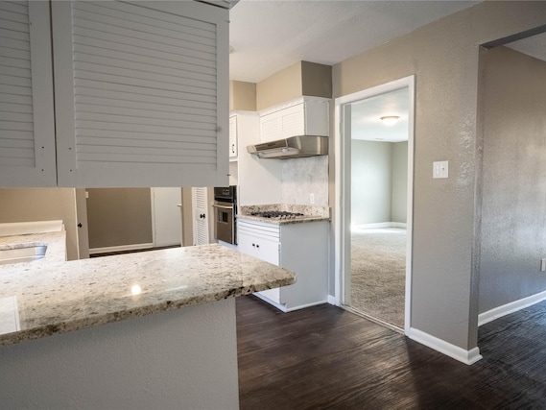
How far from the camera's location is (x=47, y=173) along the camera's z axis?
102cm

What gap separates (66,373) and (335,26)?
8.46 ft

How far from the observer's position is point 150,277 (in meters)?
1.22

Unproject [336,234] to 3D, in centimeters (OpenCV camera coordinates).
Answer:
(64, 30, 345)

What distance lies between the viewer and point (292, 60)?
10.6 ft

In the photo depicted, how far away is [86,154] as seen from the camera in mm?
1064

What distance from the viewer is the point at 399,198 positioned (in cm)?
913

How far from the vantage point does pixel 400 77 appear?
2694mm

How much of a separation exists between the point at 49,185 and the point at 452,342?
8.56 feet

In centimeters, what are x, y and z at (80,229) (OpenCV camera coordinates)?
(-222, 29, 393)

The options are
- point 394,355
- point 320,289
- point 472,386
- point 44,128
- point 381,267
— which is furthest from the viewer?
point 381,267

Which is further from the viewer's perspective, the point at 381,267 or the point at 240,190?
the point at 381,267

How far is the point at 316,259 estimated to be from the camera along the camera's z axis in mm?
3475

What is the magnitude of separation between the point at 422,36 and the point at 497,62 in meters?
0.84

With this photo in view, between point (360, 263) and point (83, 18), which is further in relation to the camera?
point (360, 263)

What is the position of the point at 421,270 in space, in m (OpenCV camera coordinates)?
(1.15, 0.51, 2.62)

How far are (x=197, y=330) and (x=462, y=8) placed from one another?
2514 mm

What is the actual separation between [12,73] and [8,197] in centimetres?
302

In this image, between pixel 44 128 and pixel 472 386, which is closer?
pixel 44 128

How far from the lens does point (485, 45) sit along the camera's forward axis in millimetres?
2168

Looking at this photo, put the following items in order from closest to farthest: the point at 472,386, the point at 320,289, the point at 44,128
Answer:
the point at 44,128 < the point at 472,386 < the point at 320,289

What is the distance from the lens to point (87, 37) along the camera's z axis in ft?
3.38

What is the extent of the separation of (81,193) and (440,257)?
3.78 meters
